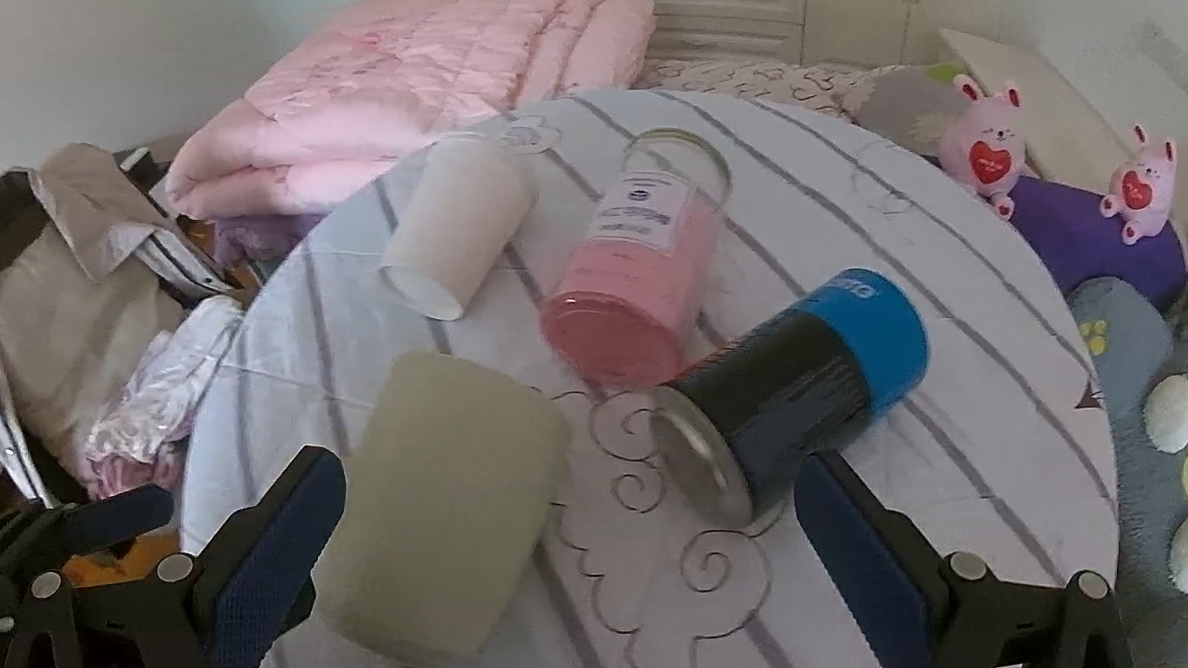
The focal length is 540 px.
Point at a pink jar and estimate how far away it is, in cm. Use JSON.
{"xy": [627, 299], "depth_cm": 21.3}
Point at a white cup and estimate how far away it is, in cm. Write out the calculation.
Location: (477, 189)
Edge pixels: (403, 299), (502, 145)
Apparent size = √((502 − 403)² + (299 − 145)²) = 183 px
Actual size ≈ 10.2 cm
Distance from the camera = focal length × actual size ÷ apparent size = 540 × 10.2 ÷ 183 = 30.1 cm
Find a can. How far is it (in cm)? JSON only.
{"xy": [802, 386], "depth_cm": 17.5}
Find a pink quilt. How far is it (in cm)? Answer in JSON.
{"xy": [399, 71], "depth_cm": 98.5}
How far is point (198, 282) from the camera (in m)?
0.780
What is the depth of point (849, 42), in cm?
159.5
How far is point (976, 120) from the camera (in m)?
0.468
